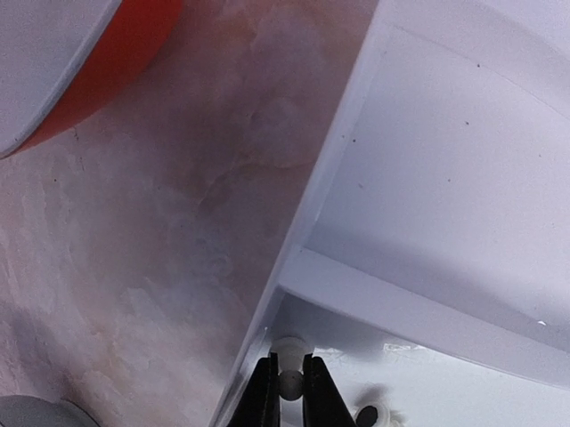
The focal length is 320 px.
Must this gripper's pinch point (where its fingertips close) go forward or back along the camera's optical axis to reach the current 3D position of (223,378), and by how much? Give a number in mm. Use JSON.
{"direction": "forward", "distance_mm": 27}

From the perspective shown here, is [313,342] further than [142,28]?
Yes

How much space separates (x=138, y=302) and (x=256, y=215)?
0.07 meters

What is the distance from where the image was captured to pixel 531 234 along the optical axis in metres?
0.09

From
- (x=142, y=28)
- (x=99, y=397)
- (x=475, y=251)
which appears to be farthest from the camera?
(x=99, y=397)

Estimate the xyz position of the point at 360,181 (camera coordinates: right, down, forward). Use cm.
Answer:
(2.3, -1.0, 9.6)

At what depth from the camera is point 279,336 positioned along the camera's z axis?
11.1 centimetres

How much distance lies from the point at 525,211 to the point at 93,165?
0.17 metres

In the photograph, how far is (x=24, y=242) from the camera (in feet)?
0.45

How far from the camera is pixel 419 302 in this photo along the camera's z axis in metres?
0.10

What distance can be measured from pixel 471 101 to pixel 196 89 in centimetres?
9.3

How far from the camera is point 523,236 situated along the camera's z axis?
0.09m

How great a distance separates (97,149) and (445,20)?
0.463ft

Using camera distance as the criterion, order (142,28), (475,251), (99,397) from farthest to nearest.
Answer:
(99,397), (475,251), (142,28)

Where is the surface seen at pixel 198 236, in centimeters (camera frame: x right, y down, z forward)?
(-3.2, 0.8, 11.1)

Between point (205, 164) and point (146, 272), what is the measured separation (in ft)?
0.17

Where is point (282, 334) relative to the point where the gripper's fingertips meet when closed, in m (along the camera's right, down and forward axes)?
(-0.002, -0.006, 0.016)

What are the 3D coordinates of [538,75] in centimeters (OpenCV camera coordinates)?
(8.7, -4.8, 7.6)

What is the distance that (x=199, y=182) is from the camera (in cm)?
10.8

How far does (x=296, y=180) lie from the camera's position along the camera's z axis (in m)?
0.10

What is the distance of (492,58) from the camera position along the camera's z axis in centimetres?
7.9

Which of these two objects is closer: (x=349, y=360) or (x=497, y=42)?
(x=497, y=42)

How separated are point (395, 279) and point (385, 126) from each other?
5.0 centimetres

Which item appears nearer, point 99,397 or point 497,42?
point 497,42

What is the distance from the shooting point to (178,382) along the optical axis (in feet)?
0.42

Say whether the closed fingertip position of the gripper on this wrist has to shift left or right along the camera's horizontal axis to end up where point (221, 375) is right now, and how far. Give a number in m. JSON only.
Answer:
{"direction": "left", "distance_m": 0.029}

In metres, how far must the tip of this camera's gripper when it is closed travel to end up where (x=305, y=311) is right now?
0.02
